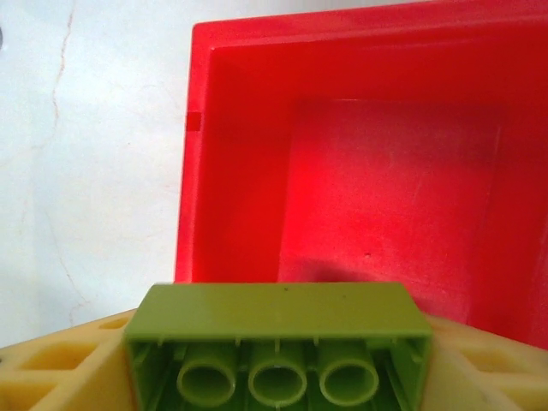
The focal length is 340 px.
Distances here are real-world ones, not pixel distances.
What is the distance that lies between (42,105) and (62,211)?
0.304 feet

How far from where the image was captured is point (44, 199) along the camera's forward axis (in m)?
0.29

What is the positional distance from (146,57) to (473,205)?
0.22 meters

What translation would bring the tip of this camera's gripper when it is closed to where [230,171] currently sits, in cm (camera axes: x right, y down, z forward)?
(-1.8, -4.8, 4.4)

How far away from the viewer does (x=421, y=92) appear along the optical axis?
0.14 meters

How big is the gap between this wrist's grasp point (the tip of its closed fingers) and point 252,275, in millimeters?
76

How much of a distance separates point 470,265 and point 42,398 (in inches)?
6.40

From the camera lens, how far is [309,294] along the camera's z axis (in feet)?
0.26

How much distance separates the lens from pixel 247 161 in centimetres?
14.8

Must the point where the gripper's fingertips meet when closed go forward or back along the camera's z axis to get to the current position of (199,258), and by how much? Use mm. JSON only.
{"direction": "forward", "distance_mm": 36}

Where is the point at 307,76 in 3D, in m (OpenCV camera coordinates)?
(0.014, -0.051, 0.134)

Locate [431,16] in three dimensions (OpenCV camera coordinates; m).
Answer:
(0.043, -0.050, 0.089)

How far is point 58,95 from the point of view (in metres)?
0.28

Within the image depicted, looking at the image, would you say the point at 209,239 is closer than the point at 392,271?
Yes

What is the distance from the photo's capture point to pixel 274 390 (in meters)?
0.07

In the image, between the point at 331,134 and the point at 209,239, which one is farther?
the point at 331,134

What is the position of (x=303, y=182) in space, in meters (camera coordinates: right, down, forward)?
(0.017, -0.012, 0.185)

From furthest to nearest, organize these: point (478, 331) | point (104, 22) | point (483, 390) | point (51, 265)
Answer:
point (51, 265) → point (104, 22) → point (478, 331) → point (483, 390)

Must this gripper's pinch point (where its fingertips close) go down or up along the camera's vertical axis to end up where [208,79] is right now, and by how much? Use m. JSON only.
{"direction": "up", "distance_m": 0.078}

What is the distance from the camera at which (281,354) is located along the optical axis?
71mm

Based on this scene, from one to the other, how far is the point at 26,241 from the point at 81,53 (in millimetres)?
179

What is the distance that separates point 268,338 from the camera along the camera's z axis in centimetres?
7.4

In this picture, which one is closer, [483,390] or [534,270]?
[483,390]

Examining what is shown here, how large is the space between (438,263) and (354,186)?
5.5cm

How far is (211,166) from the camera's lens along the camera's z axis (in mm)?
127

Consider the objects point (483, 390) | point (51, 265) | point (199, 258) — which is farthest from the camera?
point (51, 265)

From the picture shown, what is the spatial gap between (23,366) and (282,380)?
5.2cm
